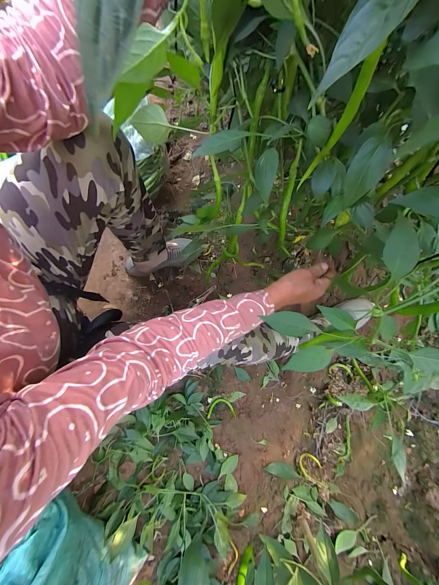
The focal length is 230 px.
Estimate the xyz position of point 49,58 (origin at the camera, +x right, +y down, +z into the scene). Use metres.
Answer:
(-0.165, -0.227, 0.226)

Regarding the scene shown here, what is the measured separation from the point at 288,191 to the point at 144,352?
0.31 m

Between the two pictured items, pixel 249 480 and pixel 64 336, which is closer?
pixel 64 336

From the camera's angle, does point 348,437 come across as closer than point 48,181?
No

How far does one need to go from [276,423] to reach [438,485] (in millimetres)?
405

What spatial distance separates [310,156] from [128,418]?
0.73 meters

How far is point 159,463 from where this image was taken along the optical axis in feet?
2.10

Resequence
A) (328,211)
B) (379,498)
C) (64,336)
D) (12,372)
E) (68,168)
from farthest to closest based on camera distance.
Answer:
(379,498) > (64,336) > (68,168) > (328,211) > (12,372)

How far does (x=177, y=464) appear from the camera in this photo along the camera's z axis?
65.2cm

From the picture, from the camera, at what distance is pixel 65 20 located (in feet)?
0.72

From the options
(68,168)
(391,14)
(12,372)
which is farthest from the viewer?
(68,168)

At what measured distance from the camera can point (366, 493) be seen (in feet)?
2.07

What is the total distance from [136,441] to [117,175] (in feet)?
2.04

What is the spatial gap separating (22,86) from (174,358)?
0.32m

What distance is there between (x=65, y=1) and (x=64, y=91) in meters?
0.07

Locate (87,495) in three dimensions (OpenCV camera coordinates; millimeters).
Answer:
(-331, 510, 586)

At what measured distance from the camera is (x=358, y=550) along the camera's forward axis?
607 mm

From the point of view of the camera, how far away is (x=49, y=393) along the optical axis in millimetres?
192

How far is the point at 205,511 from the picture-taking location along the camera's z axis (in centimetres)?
60.9

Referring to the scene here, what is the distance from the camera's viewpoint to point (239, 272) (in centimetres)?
74.8

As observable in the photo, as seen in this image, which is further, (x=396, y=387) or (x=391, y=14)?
(x=396, y=387)

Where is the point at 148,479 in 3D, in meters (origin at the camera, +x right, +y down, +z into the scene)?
(-0.189, 0.498, 0.621)

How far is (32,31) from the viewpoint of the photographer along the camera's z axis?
0.22m
